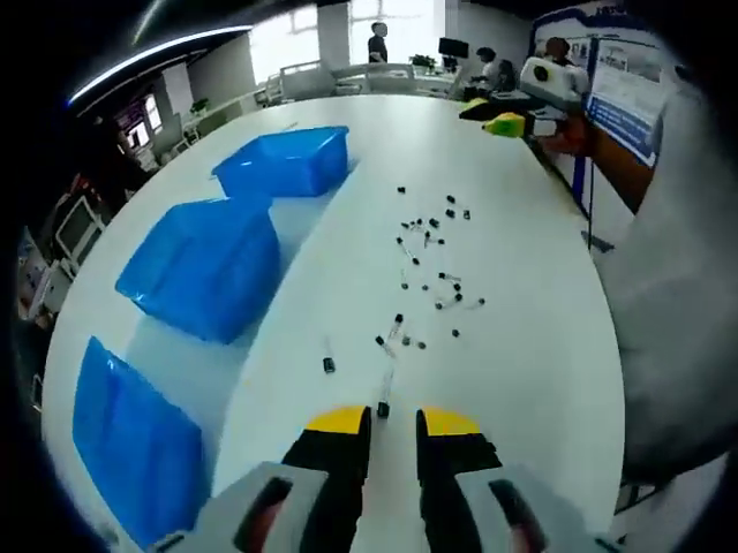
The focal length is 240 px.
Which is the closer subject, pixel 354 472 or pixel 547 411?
pixel 354 472

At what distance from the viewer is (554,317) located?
0.547 ft

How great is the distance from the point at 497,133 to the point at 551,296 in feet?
0.57

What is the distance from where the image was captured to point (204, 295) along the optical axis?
121mm

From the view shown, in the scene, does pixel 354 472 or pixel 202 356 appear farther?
pixel 202 356

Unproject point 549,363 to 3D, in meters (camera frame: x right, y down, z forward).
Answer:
(0.121, 0.048, 0.146)

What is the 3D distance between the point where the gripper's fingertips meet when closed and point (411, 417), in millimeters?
28

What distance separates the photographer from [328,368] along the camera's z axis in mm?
146

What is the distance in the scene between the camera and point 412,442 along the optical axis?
12.3cm

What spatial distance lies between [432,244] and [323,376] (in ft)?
0.46

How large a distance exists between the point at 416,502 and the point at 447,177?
332 millimetres

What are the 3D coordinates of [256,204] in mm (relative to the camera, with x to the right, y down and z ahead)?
(-110, -81, 174)

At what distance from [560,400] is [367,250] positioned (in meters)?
0.20

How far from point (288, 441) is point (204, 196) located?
39.5 cm

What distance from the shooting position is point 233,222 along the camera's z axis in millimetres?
197

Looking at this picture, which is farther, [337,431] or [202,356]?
[202,356]

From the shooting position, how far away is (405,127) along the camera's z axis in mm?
410

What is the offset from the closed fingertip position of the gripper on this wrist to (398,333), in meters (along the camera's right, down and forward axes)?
(0.011, -0.027, 0.038)

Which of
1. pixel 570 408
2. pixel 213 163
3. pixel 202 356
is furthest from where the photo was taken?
pixel 213 163

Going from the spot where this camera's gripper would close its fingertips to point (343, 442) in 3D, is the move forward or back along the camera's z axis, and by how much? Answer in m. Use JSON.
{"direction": "back", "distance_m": 0.047}

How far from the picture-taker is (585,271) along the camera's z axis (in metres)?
0.20

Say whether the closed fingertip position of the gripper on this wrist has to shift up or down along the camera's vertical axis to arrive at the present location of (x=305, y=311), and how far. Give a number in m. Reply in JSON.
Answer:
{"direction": "up", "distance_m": 0.041}

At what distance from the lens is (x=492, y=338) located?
0.523 feet

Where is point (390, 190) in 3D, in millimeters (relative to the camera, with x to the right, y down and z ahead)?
(5, -125, 259)

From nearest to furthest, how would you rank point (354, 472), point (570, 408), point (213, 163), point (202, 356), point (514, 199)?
point (354, 472)
point (570, 408)
point (202, 356)
point (514, 199)
point (213, 163)

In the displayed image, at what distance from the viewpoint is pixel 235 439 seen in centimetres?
11.9

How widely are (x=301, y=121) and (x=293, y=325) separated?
0.61 meters
